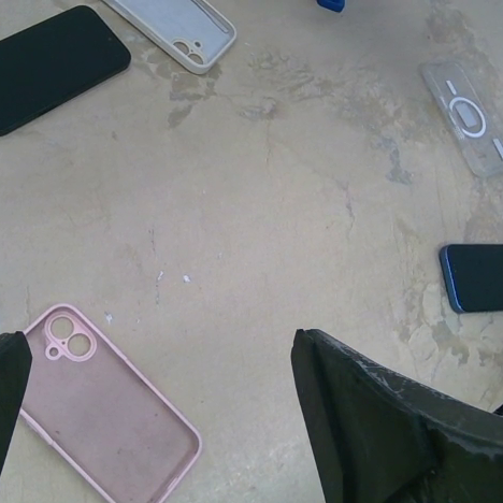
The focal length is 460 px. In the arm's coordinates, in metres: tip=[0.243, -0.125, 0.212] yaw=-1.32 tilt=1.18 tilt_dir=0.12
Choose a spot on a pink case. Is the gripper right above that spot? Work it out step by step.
Pink case: pixel (95, 408)
Going straight down, the gripper lands at: (92, 385)
Offset right in the picture ≈ 0.003 m
Offset up in the picture ≈ -0.016 m
Picture right, in the arm's axes = (cos(yaw), sin(yaw)) = (cos(-1.32), sin(-1.32)) = (0.248, -0.969)
Picture up, in the arm's axes = (-sin(yaw), cos(yaw)) = (0.969, 0.248)
Move = offset right * picture right + offset up * picture up = 0.003 * (0.248, -0.969) + (-0.016) * (0.969, 0.248) = (-0.015, -0.007) m
Target = tip + move = (0.243, -0.125) + (-0.015, -0.007) = (0.228, -0.132) m
Distance to move = sqrt((-0.015)^2 + (-0.007)^2) = 0.017 m
Lined up (within 0.02 m)? 0.017 < 0.02, so yes
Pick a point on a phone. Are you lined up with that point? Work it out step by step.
Phone: pixel (26, 74)
Going straight down, the gripper lands at: (92, 385)
Offset right in the picture ≈ -0.072 m
Offset up in the picture ≈ 0.244 m
Picture right, in the arm's axes = (cos(yaw), sin(yaw)) = (cos(-1.32), sin(-1.32)) = (0.248, -0.969)
Picture up, in the arm's axes = (-sin(yaw), cos(yaw)) = (0.969, 0.248)
Move = offset right * picture right + offset up * picture up = -0.072 * (0.248, -0.969) + 0.244 * (0.969, 0.248) = (0.219, 0.130) m
Target = tip + move = (0.243, -0.125) + (0.219, 0.130) = (0.462, 0.005) m
Distance to move = sqrt(0.219^2 + 0.130^2) = 0.255 m
Lined up (within 0.02 m)? 0.255 >= 0.02, so no
